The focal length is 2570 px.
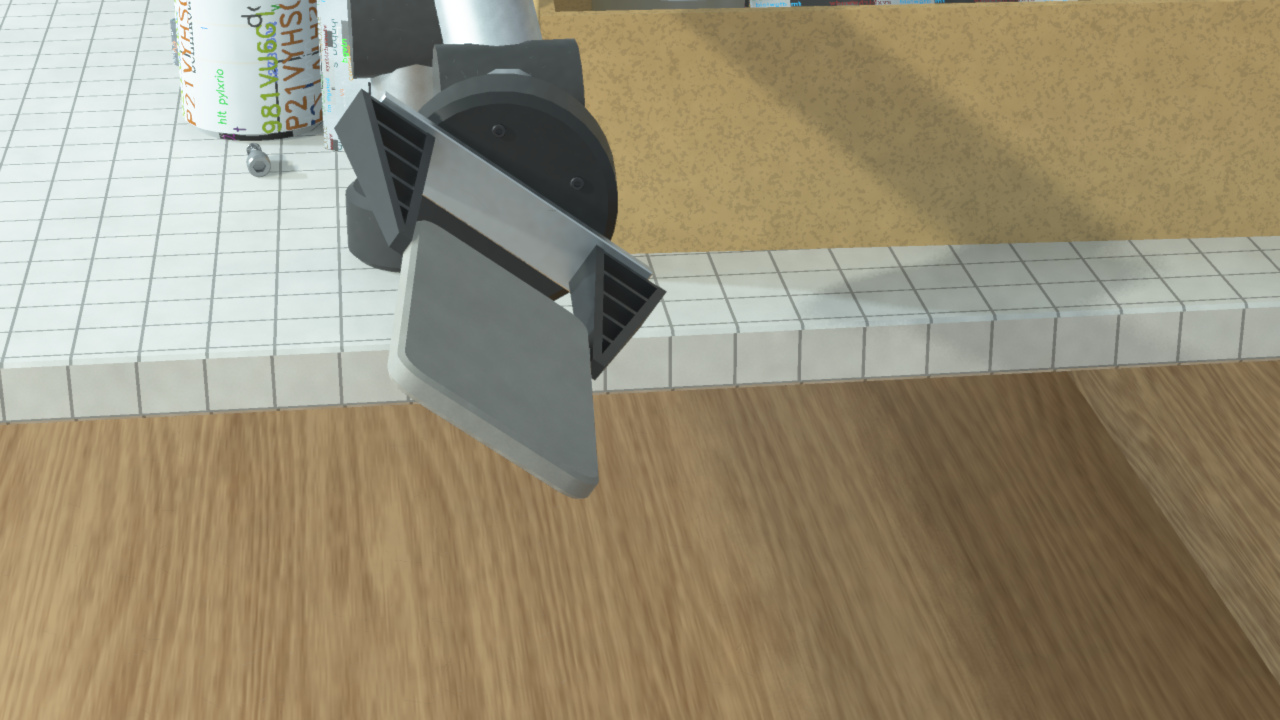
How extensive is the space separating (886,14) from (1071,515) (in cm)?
125.8

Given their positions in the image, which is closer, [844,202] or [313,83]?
[844,202]

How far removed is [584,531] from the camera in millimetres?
2371

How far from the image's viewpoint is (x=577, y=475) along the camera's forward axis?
28.29 inches

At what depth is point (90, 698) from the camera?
2099mm

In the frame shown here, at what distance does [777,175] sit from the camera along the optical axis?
1240 millimetres

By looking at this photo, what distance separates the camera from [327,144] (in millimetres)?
1396

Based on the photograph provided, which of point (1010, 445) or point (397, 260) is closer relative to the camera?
point (397, 260)

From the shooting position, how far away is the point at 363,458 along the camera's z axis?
2.516 metres

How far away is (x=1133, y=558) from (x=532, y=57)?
139.7 cm

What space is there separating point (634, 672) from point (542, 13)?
3.352ft

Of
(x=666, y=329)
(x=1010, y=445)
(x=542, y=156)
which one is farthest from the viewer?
(x=1010, y=445)

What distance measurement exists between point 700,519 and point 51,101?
3.407ft

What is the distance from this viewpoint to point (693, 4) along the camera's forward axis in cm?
157.5

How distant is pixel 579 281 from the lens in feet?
2.998

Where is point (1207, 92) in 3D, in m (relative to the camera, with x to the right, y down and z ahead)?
(0.274, -0.129, 1.238)

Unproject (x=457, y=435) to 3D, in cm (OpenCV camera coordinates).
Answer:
(-18.2, 7.5, 256.5)
